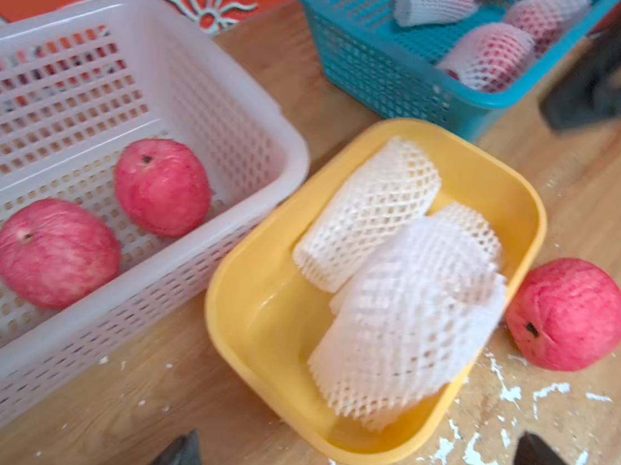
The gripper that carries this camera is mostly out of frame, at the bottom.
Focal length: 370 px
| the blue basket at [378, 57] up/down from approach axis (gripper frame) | up: 7 cm |
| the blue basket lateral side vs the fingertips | right |
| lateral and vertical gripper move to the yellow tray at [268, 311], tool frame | left: 7 cm, down: 9 cm |
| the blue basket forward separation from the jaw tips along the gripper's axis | 32 cm |
